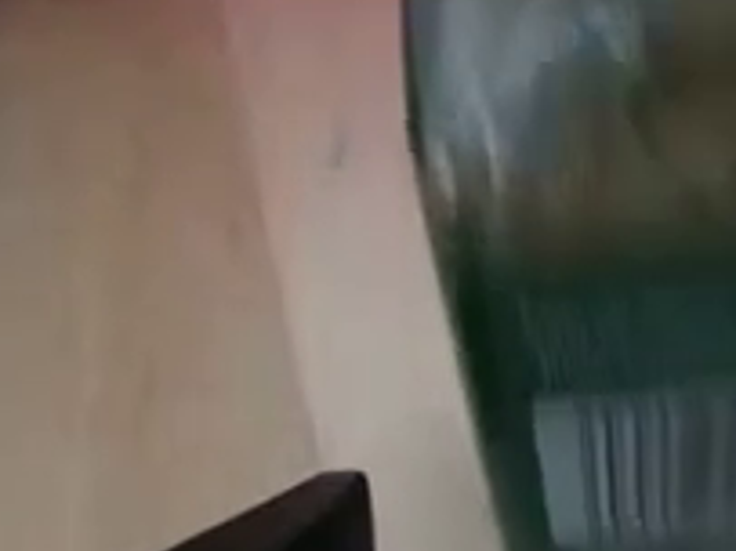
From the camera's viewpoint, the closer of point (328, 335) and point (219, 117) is point (328, 335).
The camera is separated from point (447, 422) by 0.152 meters.
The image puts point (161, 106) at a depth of 0.198 meters.
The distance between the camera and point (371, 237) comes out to 0.174 meters.
